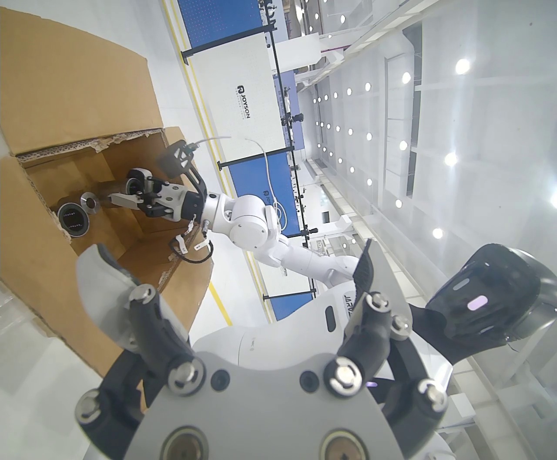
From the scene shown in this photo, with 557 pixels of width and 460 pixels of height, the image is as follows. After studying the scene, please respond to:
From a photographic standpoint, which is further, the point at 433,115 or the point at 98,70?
the point at 433,115

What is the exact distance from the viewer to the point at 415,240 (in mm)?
5533

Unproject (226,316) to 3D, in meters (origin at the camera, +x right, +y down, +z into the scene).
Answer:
(-0.510, 1.053, 2.655)

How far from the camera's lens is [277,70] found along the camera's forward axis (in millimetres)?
2556

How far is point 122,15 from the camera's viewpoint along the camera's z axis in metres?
1.413

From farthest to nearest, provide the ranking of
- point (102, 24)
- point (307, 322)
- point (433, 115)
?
point (433, 115)
point (102, 24)
point (307, 322)

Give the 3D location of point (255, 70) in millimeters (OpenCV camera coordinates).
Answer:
(-130, -1996, 2480)

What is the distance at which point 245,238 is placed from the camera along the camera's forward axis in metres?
0.402

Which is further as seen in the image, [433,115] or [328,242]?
[328,242]

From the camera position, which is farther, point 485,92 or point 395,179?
point 395,179

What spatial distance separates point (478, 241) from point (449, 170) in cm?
155.2

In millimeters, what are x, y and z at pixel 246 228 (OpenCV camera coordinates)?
(-36, -9, 388)

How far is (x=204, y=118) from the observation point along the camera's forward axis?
277.1 cm

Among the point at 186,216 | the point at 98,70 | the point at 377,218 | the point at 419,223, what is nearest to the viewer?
the point at 98,70

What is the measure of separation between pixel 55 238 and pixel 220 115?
3068 mm

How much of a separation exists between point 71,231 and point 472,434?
609.8cm

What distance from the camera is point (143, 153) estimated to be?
42.9 cm

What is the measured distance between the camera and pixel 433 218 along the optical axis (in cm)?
478.8

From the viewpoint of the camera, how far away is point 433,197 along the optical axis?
4699 millimetres

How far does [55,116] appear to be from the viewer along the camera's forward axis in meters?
0.186

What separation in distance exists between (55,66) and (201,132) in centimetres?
287.9

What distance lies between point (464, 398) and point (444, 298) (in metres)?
5.062

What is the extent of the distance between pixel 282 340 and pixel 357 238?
23.649ft
